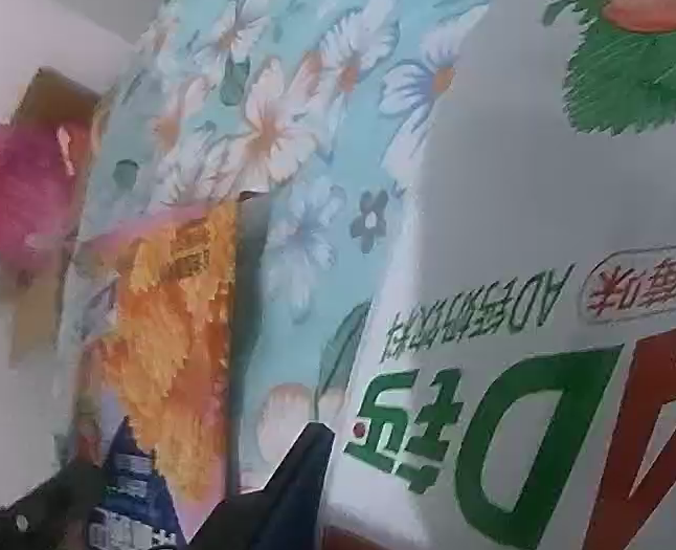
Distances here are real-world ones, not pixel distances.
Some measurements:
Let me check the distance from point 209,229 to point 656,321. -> The distance is about 177 mm.
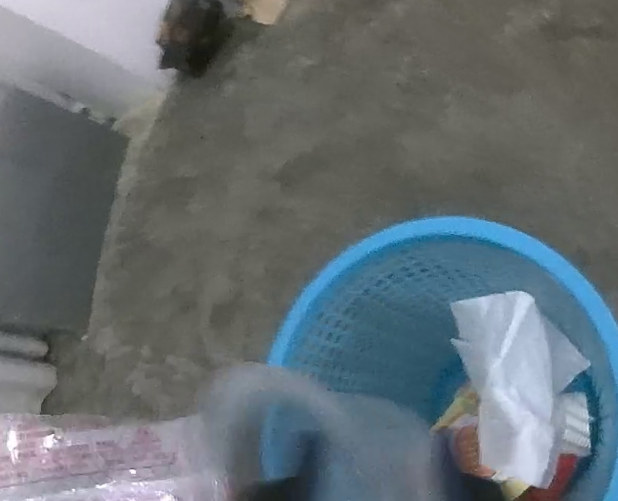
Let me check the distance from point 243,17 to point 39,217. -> The distance is about 676 mm.
